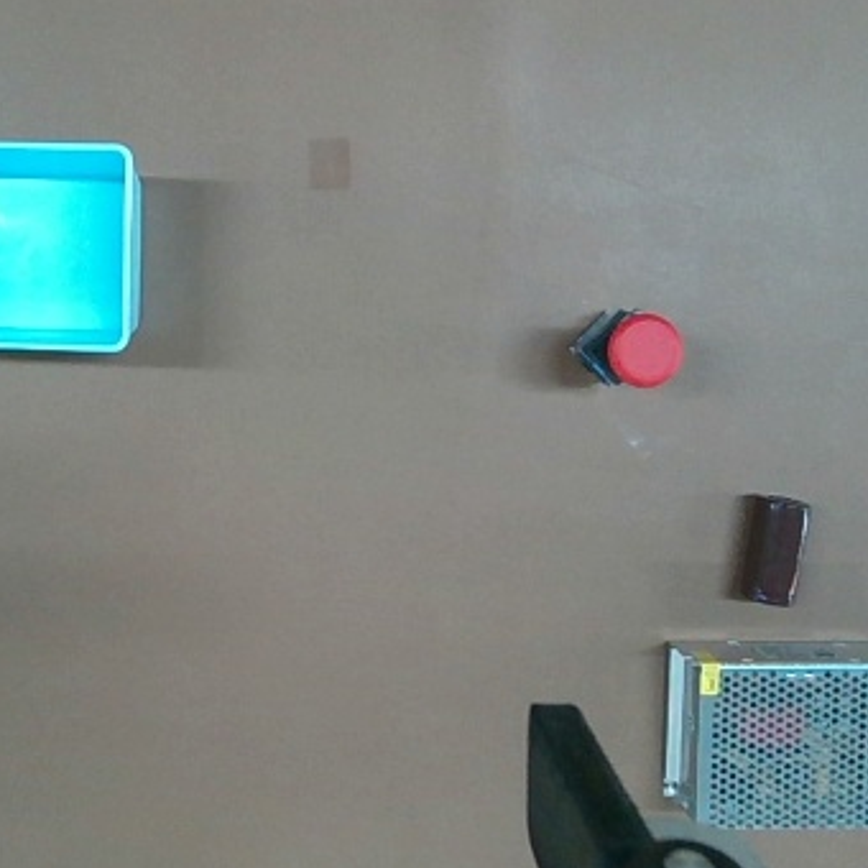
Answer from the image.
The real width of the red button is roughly 39 mm.
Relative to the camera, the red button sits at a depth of 523 mm.
